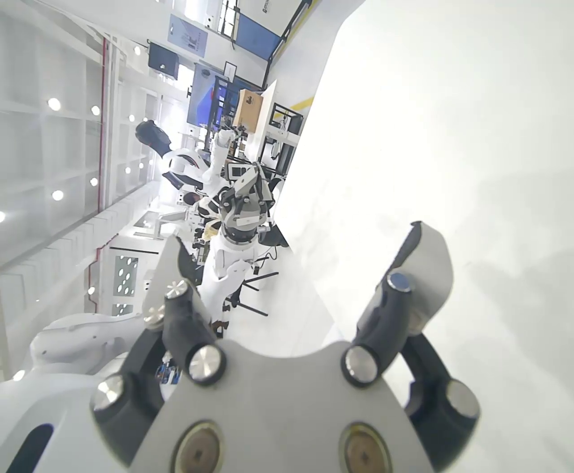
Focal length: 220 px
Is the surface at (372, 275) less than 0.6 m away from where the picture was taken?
Yep
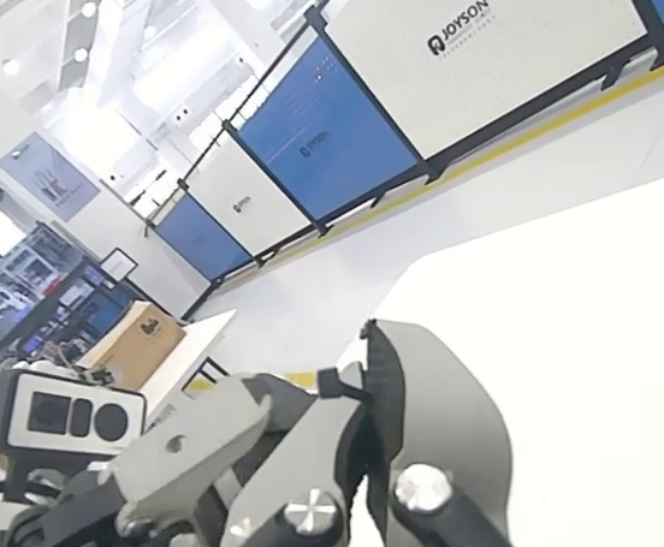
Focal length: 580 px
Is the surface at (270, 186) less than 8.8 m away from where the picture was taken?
Yep
